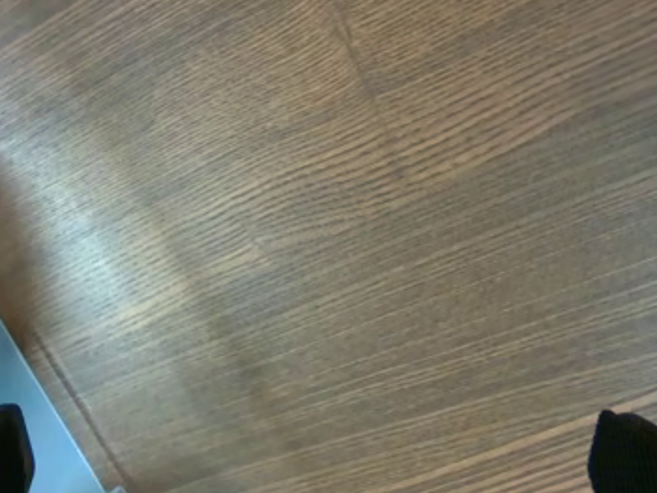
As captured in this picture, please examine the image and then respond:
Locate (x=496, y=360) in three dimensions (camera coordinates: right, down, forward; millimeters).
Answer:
(74, 50, 271)

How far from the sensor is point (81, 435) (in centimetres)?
32.3

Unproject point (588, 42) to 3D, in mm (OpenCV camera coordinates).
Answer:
(104, -81, 237)

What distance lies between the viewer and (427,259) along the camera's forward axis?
268 mm

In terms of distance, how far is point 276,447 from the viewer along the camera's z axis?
0.301 m

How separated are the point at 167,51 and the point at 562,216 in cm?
18.8

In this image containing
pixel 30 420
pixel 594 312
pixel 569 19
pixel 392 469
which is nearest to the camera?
pixel 569 19

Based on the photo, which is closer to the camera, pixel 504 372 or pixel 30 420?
pixel 504 372

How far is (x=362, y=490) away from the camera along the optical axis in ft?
0.974

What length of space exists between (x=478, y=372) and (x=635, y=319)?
0.227ft

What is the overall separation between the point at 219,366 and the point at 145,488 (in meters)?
0.083

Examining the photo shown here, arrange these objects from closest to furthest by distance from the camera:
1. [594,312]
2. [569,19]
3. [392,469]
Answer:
[569,19], [594,312], [392,469]

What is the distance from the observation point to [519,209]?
0.255 m

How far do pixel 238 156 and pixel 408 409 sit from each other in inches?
5.49

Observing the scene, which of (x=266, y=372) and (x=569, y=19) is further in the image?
(x=266, y=372)

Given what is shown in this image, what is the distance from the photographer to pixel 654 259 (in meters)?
0.250

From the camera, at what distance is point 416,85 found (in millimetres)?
253

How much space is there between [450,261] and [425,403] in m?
0.068

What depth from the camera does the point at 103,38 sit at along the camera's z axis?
0.904 feet

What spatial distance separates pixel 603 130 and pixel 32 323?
0.287m

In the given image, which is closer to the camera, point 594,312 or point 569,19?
point 569,19

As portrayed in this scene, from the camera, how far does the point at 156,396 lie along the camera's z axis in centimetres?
30.9

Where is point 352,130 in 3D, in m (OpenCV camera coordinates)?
(0.011, -0.051, 0.262)
